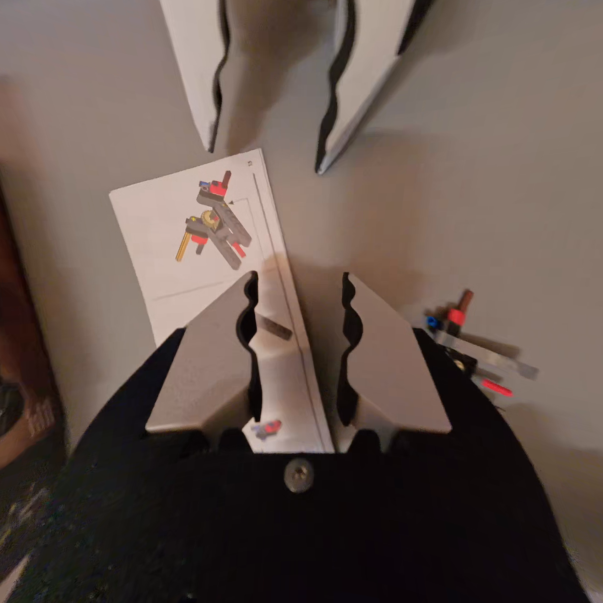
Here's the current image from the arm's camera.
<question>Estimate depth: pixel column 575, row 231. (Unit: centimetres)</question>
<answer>It's 16.5 cm away.</answer>
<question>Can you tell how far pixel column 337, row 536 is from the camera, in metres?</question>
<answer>It's about 0.042 m away.</answer>
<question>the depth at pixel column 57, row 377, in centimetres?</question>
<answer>The camera is 18.8 cm from pixel column 57, row 377.</answer>
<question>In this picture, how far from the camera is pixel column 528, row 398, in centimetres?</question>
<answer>I'd estimate 18.3 cm.</answer>
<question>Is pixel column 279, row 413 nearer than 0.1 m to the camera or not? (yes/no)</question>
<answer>no</answer>
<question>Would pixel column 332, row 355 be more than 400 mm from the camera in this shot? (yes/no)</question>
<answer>no</answer>
